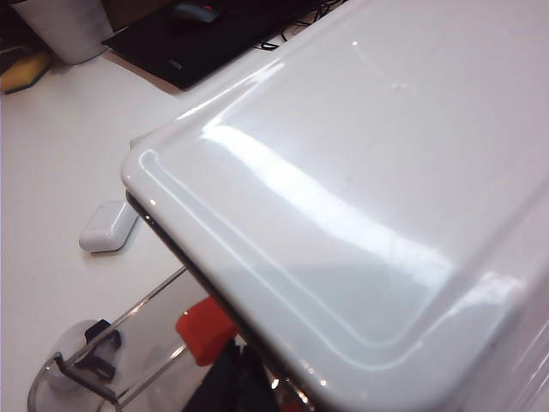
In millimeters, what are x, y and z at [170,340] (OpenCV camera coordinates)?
(-77, 95, 276)

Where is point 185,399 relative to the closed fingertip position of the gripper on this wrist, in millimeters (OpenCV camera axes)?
(-49, 83, 147)

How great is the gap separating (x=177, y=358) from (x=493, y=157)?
237 mm

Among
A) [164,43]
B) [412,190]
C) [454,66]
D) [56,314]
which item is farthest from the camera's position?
[164,43]

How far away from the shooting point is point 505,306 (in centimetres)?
6.8

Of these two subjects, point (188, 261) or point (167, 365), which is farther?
point (167, 365)

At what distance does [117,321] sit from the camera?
301mm

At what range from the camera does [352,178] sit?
0.103 meters

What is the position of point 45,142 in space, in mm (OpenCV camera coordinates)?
(-346, -93, 580)

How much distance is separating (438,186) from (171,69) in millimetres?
560

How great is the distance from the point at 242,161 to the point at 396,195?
5.1 centimetres

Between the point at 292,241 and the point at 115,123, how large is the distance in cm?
53.4

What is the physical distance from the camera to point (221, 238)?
10.1cm

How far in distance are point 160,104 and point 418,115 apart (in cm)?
50.0

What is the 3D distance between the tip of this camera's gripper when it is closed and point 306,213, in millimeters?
39

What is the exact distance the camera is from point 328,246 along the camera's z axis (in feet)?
0.289

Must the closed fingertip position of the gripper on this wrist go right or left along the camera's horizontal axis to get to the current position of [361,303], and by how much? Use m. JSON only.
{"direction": "right", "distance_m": 0.025}

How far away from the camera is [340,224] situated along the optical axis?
0.303 ft

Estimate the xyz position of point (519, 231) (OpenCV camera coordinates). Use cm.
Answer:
(4.8, 0.5, 7.9)

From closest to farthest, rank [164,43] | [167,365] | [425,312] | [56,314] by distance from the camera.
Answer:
[425,312]
[167,365]
[56,314]
[164,43]

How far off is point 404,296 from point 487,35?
0.107 meters

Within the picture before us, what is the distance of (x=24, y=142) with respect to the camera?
1.976ft

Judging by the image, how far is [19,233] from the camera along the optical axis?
16.91 inches

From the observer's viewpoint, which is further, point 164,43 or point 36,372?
point 164,43

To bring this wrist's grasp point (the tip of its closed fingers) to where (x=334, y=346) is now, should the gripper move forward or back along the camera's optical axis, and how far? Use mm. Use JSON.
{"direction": "back", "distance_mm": 25}

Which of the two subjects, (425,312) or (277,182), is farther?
(277,182)

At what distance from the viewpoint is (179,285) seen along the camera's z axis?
0.309 metres
